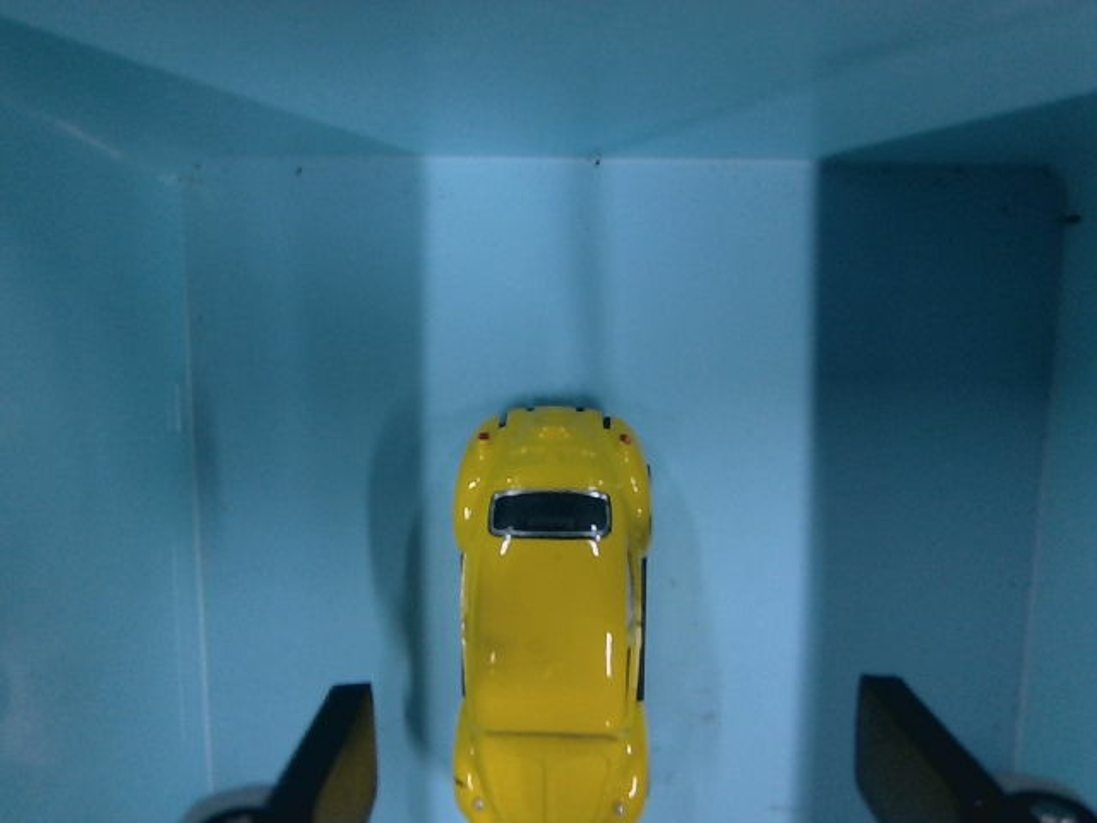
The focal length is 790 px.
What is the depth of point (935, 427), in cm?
20.1
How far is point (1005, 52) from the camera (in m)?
0.13
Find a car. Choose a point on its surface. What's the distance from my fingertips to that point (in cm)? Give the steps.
Where the fingertips would meet: at (612, 704), depth ≈ 16.0 cm
Car: at (554, 480), depth ≈ 17.6 cm
Ahead = object depth - fingertip depth = 17.6 - 16.0 = 1.6 cm
Right of the fingertips ≈ -1.2 cm
Down from the fingertips ≈ -4.3 cm
Straight-line distance = sqrt(ahead^2 + right^2 + down^2) = sqrt(1.6^2 + (-1.2)^2 + (-4.3)^2) = 4.7 cm
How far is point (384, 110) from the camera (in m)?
0.16
